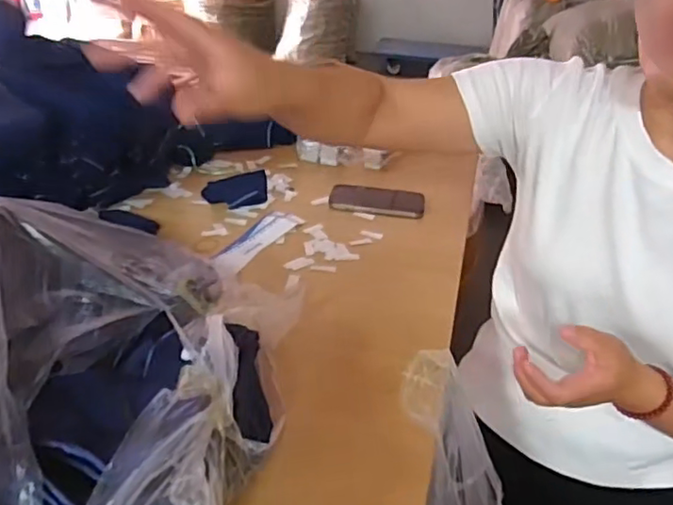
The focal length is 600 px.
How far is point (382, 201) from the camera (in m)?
0.936
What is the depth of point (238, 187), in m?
0.895
